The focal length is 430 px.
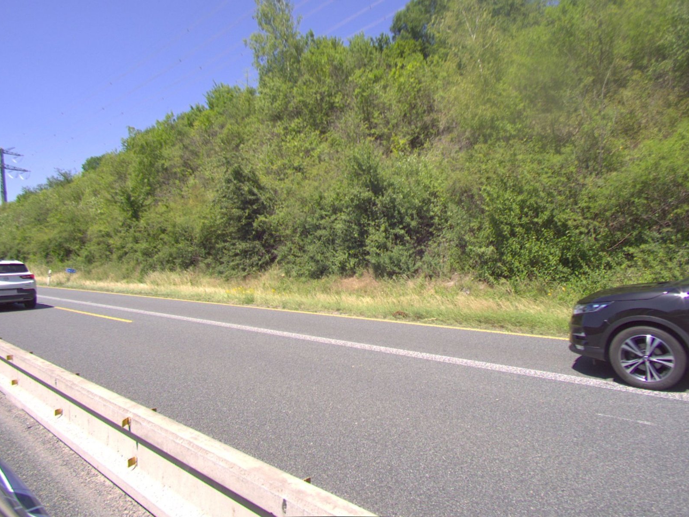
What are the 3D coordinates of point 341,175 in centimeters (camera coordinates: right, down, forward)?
(-14, -344, 1829)

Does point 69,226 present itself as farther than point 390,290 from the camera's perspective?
Yes

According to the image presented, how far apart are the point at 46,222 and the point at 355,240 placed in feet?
151

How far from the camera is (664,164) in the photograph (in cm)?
988

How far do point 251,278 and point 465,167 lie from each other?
1043cm

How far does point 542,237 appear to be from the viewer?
11.7 m

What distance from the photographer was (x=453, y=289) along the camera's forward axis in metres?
12.5

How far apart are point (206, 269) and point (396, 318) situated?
14567 millimetres

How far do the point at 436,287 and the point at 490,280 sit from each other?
61.1 inches

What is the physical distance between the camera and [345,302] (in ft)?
44.7

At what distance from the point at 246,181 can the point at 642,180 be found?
15.4 metres

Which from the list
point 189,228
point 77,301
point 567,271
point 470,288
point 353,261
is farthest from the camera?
point 189,228

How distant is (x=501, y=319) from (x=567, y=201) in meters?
4.10

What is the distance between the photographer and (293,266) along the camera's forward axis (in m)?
18.3

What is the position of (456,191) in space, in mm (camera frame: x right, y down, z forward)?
(3793, -2218, 14598)

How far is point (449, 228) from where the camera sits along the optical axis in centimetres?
1480

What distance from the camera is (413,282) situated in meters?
14.0

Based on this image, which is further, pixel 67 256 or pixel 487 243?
pixel 67 256

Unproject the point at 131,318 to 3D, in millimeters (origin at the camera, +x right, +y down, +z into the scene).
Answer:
(-5766, 1569, 11558)

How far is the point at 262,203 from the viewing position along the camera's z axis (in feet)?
66.0

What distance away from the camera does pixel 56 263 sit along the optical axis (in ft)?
124

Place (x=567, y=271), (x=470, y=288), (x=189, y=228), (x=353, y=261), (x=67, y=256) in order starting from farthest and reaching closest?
1. (x=67, y=256)
2. (x=189, y=228)
3. (x=353, y=261)
4. (x=470, y=288)
5. (x=567, y=271)
